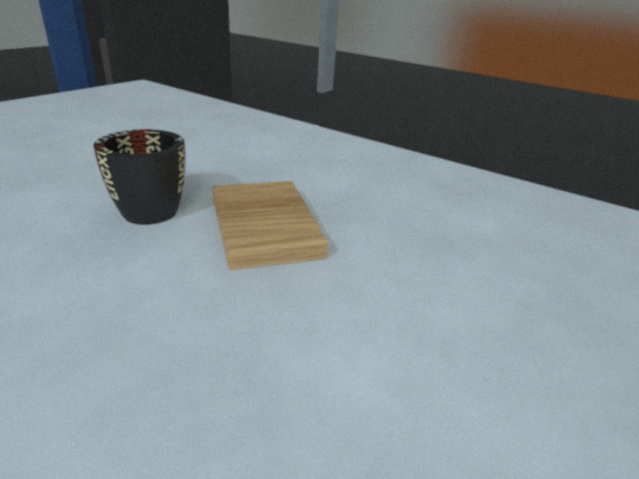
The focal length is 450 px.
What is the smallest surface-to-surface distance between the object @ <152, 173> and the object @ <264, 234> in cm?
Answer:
1.8
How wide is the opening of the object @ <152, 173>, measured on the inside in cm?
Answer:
3.7
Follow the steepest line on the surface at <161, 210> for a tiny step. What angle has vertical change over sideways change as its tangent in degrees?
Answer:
73
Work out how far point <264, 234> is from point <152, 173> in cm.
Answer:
6.6
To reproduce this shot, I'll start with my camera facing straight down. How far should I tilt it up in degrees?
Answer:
59
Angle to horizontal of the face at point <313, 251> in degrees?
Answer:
90
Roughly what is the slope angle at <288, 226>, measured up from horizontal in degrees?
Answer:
0
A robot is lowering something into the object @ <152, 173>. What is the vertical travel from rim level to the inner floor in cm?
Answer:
3.9
